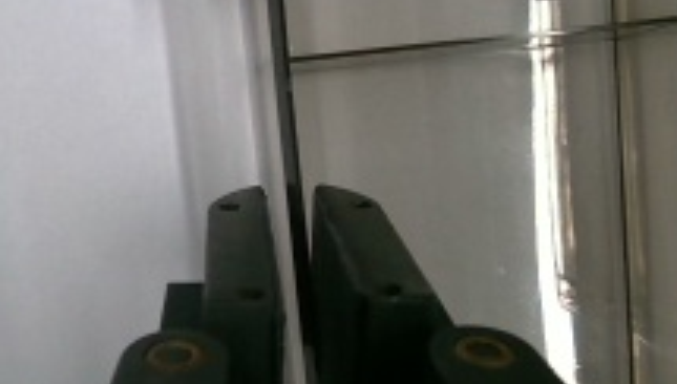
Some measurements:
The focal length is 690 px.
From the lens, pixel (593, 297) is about 14.1 centimetres away.
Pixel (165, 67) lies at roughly 11.9 centimetres from the camera.
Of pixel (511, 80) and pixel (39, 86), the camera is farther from pixel (511, 80).
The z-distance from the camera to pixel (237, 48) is 12.2 centimetres.
